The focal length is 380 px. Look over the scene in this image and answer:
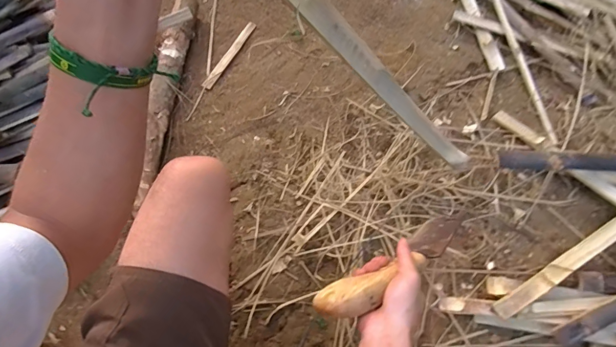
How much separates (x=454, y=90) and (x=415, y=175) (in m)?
0.284

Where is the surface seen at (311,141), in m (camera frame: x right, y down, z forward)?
(0.008, -0.078, 0.929)

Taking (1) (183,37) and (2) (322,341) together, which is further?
(1) (183,37)

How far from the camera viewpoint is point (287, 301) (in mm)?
787

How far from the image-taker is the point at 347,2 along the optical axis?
3.695 ft

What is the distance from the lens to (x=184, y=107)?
3.142 ft

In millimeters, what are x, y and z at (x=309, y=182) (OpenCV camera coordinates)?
(4, 22, 876)

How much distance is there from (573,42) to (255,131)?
0.905 meters

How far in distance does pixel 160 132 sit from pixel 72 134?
0.638 meters

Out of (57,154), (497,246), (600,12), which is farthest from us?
(600,12)

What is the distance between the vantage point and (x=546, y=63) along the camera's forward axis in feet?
3.436

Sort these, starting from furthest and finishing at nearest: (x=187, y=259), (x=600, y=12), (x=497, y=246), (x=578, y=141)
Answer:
1. (x=600, y=12)
2. (x=578, y=141)
3. (x=497, y=246)
4. (x=187, y=259)

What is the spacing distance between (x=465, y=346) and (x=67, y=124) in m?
0.772

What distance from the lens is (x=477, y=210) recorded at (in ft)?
2.801

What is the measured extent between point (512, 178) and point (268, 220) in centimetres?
57.2

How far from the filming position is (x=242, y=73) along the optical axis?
1017 millimetres

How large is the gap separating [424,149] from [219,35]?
25.31 inches

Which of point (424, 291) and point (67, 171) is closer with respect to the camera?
point (67, 171)

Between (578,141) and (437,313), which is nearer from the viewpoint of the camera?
(437,313)

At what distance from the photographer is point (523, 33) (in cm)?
106.9

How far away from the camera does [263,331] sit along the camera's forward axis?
77.4 centimetres

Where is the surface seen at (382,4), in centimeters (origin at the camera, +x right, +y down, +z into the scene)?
(21.9, -49.7, 112.7)

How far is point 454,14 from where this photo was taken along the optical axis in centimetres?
109.8
